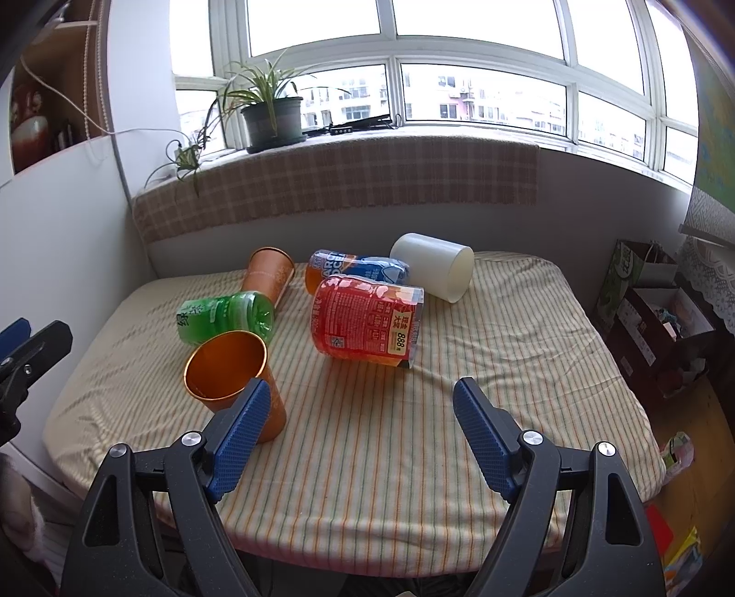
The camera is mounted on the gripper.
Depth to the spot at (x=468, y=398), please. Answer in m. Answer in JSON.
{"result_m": 0.10}

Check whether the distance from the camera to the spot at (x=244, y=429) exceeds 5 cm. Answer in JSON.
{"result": true}

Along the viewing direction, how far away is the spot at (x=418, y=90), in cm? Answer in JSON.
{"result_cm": 94}

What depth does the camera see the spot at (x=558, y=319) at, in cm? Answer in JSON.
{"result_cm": 30}

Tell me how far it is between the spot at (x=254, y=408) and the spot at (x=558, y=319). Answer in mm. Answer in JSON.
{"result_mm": 355}

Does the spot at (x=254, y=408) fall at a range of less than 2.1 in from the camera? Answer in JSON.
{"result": false}

